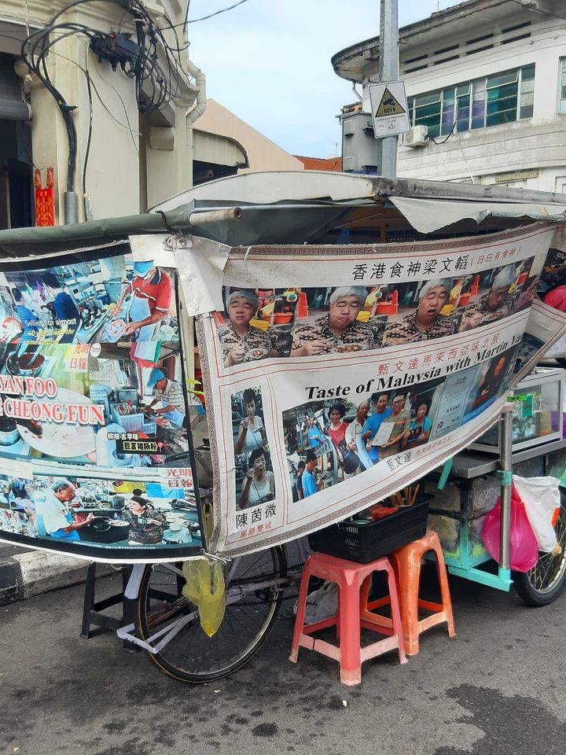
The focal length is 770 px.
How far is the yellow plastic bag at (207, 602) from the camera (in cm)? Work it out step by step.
Opposite edges: (205, 557), (207, 636)
Actual span ≈ 33.1 cm
Span in the image = √((207 − 205)² + (636 − 557)²) = 79 px
Depth = focal length × actual span ÷ span in the image = 770 × 33.1 ÷ 79 = 322.6 cm
